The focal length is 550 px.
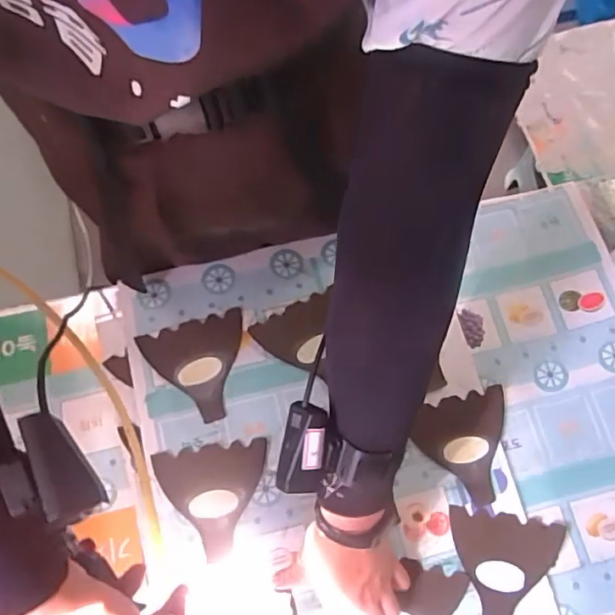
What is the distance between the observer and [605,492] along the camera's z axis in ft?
1.856

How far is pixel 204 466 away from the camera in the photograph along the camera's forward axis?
0.596m

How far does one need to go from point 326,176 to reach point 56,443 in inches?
13.19

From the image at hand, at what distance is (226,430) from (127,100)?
0.373 meters

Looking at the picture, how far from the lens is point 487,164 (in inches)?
13.16

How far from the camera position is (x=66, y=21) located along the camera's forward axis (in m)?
0.335

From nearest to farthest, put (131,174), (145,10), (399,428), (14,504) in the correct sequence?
1. (145,10)
2. (14,504)
3. (399,428)
4. (131,174)

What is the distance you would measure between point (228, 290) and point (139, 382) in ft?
0.492

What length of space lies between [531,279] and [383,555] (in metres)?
0.400

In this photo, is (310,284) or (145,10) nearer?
(145,10)

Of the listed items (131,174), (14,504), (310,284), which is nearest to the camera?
(14,504)

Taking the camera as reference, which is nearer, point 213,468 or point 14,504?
point 14,504

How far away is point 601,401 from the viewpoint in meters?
0.604

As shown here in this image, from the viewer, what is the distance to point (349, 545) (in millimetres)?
452

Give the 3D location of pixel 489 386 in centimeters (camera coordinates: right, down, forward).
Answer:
(21.6, 9.6, 61.8)

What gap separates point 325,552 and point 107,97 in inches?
15.08

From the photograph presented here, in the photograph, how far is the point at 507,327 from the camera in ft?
2.157

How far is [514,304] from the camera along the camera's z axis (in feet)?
2.207

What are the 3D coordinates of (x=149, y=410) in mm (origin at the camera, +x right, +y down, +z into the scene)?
(-174, 121, 622)

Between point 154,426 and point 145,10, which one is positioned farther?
point 154,426

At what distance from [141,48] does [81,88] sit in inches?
3.09

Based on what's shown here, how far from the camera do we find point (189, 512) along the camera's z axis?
0.573 meters

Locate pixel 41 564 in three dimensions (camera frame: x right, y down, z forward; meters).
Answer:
(-0.159, 0.157, 0.327)
